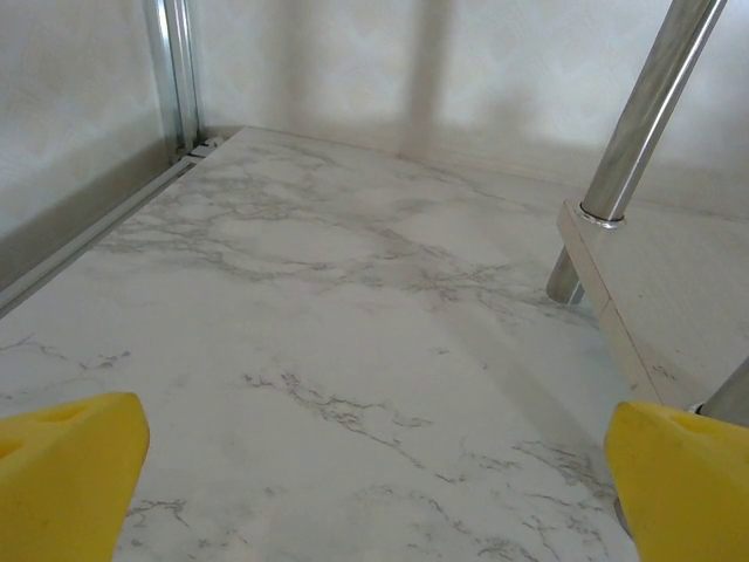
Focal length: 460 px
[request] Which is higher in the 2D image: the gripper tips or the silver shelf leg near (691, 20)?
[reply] the silver shelf leg near (691, 20)
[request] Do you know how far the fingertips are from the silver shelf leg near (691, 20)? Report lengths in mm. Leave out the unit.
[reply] 246
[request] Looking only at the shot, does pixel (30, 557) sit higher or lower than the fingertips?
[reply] lower
